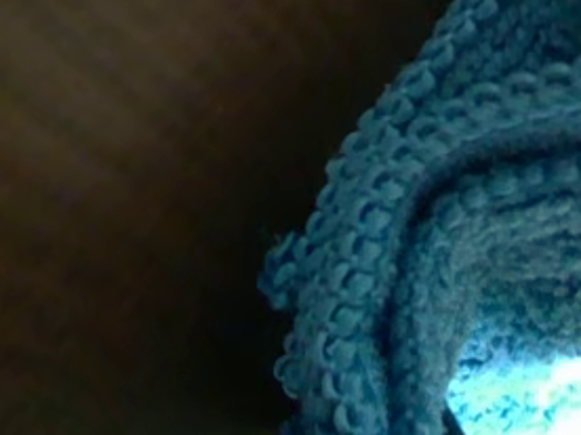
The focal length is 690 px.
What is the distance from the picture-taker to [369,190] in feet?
0.230

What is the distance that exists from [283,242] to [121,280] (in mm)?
19

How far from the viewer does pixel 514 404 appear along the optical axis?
100 mm

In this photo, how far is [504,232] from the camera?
0.073m

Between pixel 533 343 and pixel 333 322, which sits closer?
pixel 333 322

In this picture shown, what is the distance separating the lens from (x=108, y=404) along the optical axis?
75mm

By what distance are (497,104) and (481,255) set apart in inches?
0.69

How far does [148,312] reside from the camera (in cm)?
7.3

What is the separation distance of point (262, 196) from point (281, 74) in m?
0.014

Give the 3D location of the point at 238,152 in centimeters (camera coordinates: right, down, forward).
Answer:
(-0.5, -0.7, 7.2)

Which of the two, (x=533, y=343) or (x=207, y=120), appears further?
(x=533, y=343)

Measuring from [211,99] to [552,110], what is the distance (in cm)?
3.4

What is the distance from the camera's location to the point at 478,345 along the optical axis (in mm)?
91

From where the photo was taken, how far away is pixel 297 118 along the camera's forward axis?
76 millimetres

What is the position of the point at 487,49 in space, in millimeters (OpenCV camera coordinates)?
(22, -19, 74)

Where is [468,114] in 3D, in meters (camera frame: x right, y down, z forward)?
(0.018, -0.011, 0.069)

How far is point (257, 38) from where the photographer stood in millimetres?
68

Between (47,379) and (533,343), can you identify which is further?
(533,343)

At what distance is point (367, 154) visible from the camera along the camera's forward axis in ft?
0.235
